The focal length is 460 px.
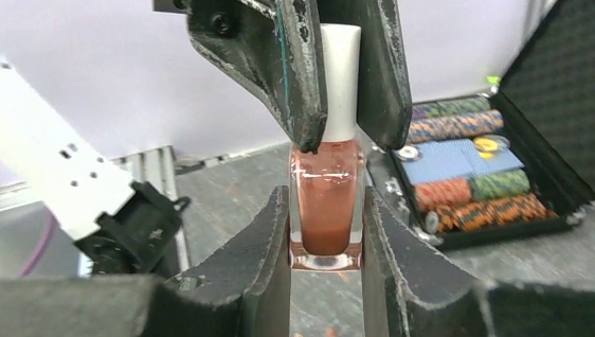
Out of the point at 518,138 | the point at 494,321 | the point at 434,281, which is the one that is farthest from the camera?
the point at 518,138

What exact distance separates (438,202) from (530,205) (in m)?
0.109

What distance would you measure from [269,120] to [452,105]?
1.040 feet

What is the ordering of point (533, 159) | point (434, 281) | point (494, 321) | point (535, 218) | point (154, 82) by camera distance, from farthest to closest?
point (154, 82) → point (533, 159) → point (535, 218) → point (434, 281) → point (494, 321)

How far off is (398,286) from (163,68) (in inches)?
27.50

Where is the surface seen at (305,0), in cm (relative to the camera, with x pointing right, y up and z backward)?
(0.2, 4.0, -10.7)

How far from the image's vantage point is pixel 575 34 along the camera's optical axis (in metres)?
0.612

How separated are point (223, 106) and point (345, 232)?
0.685 metres

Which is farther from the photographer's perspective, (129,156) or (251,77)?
(129,156)

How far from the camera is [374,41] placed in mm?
112

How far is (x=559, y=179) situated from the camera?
0.563 m

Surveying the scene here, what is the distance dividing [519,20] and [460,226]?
54.6cm

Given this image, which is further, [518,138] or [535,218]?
[518,138]

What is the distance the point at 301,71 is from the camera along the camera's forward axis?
0.105 metres

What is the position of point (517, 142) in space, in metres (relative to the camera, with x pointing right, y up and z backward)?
(0.322, 0.038, -0.643)

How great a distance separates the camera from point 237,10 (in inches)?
5.91

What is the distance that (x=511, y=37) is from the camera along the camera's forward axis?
877 mm

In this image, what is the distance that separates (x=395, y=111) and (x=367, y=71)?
0.014 metres

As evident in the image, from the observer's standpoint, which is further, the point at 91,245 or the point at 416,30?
the point at 416,30

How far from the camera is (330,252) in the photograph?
12.2 centimetres

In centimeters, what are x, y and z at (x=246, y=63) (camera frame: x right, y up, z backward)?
(-1.6, 3.3, -14.4)

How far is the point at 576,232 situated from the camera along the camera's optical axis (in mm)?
541

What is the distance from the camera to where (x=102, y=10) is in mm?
640
